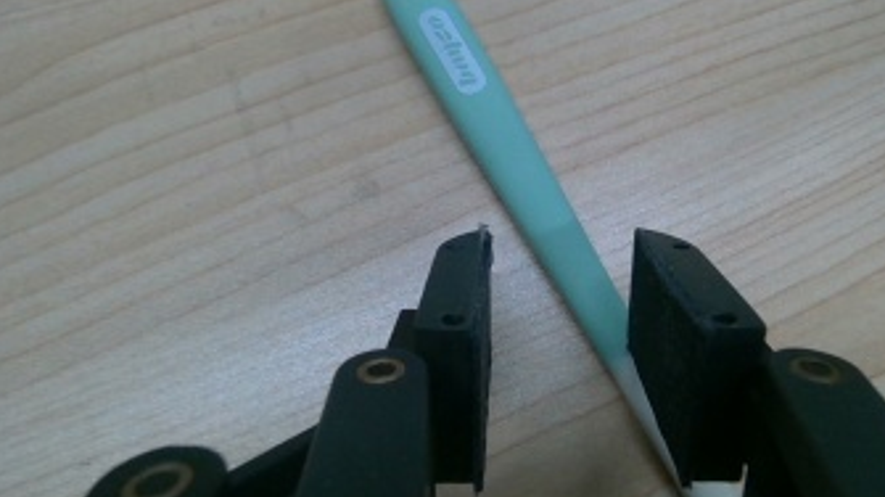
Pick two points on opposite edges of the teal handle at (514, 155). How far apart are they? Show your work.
Physical span ≈ 1.2 cm
Edges: (486, 172), (534, 144)
Span in pixels = sqrt((534 - 486)^2 + (172 - 144)^2) = 56 px
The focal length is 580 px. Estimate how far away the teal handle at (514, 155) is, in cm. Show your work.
Distance from the camera = focal length * physical span / span in pixels = 580 * 1.2 / 56 = 12.4 cm
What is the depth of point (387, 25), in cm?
13.9
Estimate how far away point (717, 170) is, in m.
0.131
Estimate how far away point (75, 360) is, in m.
0.114
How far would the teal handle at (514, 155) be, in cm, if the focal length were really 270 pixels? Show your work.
Distance from the camera = focal length * physical span / span in pixels = 270 * 1.2 / 56 = 5.8 cm
